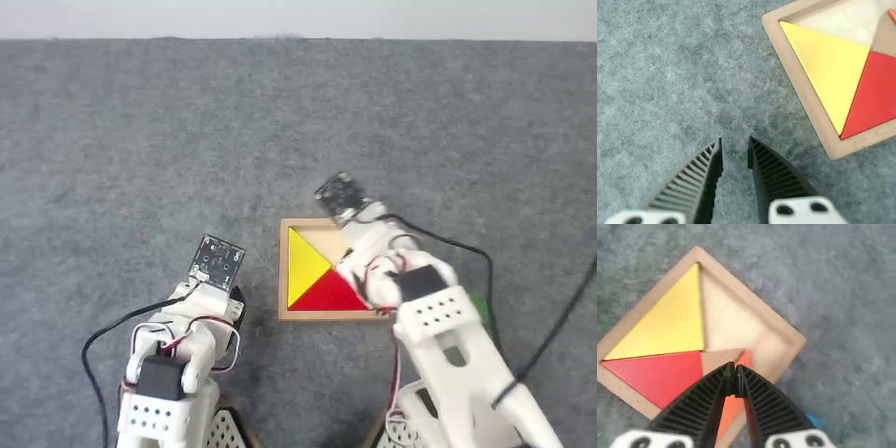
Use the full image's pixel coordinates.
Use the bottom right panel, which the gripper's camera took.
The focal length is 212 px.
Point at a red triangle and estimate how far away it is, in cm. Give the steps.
Pixel: (658, 375)
Edge pixels: (651, 356), (656, 406)
Size in the image = sqrt((656 - 651)^2 + (406 - 356)^2) = 50 px
True size: about 3.6 cm
Distance from the camera = focal length * true size / size in the image = 212 * 3.6 / 50 = 15.3 cm
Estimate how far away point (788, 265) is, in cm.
19.4
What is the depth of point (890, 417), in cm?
20.0
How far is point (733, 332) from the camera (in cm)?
17.7
